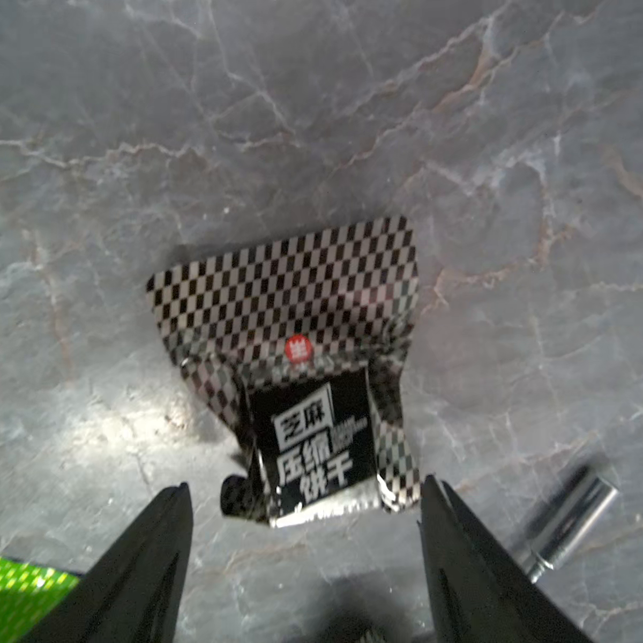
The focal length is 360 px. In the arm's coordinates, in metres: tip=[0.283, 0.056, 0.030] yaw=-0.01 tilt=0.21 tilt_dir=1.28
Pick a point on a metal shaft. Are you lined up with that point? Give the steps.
Metal shaft: pixel (573, 523)
Spot straight below the gripper: (302, 514)
Error right in the image ≈ 0.092 m
Error up in the image ≈ -0.023 m
Image right, in the arm's axes = (cos(yaw), sin(yaw)) = (cos(-0.01), sin(-0.01)) = (1.000, -0.010)
Image up, in the arm's axes = (-sin(yaw), cos(yaw)) = (0.010, 1.000)
Move = error right × image right + error up × image up = 0.092 × (1.000, -0.010) + (-0.023) × (0.010, 1.000) = (0.092, -0.024) m
New position = tip + move = (0.283, 0.056) + (0.092, -0.024) = (0.375, 0.032) m
Length of the move = √(0.092² + (-0.024)²) = 0.095 m
Lined up (within 0.02 m)? 0.095 ≥ 0.02, so no
